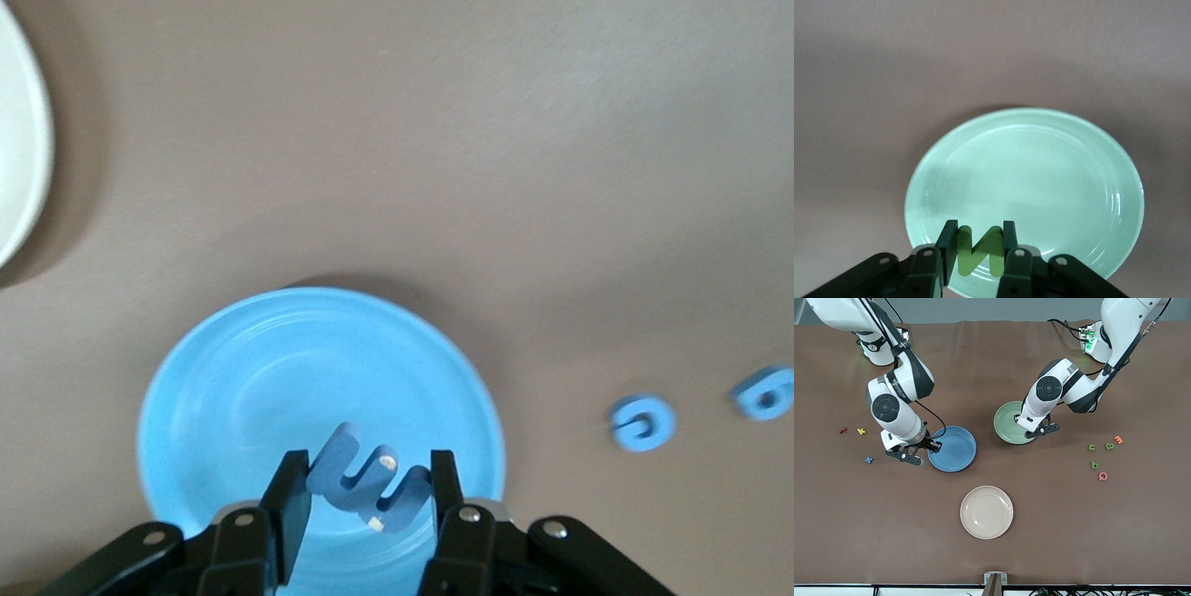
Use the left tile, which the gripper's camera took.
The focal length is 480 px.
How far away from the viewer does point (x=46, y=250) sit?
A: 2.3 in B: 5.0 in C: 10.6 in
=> C
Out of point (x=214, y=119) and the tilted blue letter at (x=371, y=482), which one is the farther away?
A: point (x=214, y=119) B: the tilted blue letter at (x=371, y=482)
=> A
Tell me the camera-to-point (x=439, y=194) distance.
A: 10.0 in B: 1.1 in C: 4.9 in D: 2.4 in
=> A
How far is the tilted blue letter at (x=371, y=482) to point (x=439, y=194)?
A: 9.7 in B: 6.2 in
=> B
